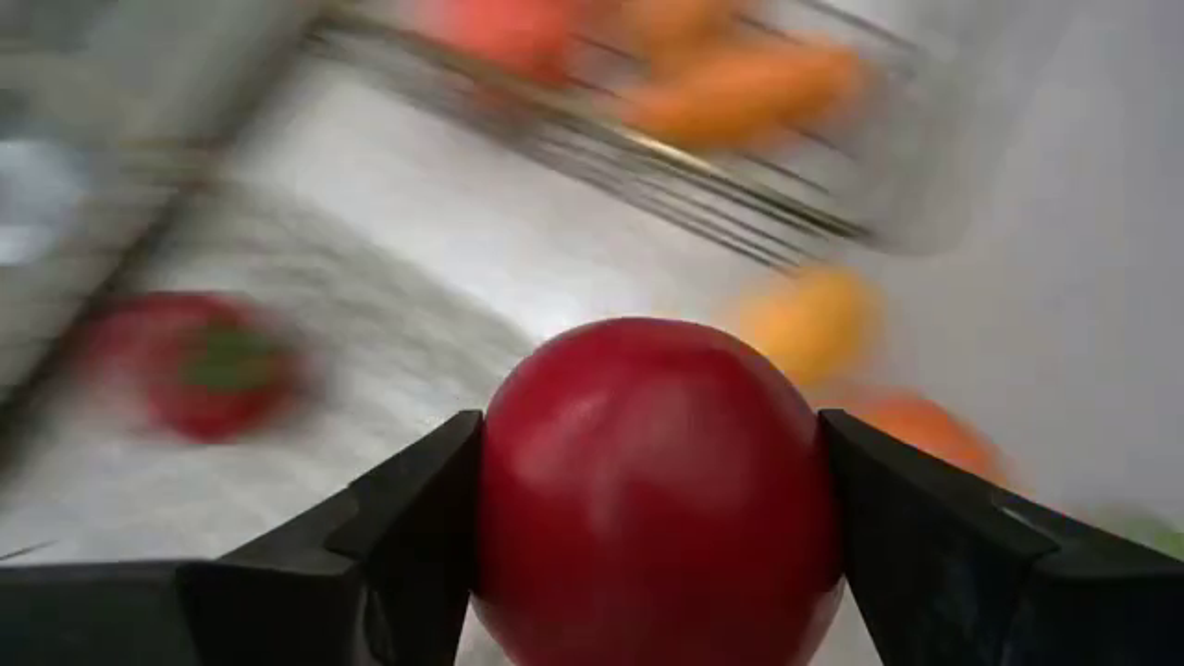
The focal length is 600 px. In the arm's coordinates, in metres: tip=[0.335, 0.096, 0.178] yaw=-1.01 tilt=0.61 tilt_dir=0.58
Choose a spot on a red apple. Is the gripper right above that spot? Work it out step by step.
Red apple: pixel (652, 491)
Spot straight below the gripper: (653, 443)
Offset right in the image ≈ -0.002 m
Offset up in the image ≈ -0.009 m
Image right, in the arm's axes = (cos(yaw), sin(yaw)) = (cos(-1.01), sin(-1.01)) = (0.532, -0.847)
Image up, in the arm's axes = (-sin(yaw), cos(yaw)) = (0.847, 0.532)
Move = offset right × image right + offset up × image up = -0.002 × (0.532, -0.847) + (-0.009) × (0.847, 0.532) = (-0.009, -0.003) m
New position = tip + move = (0.335, 0.096) + (-0.009, -0.003) = (0.326, 0.093) m
Length of the move = √((-0.009)² + (-0.003)²) = 0.009 m
Lined up (within 0.02 m)? 0.009 < 0.02, so yes
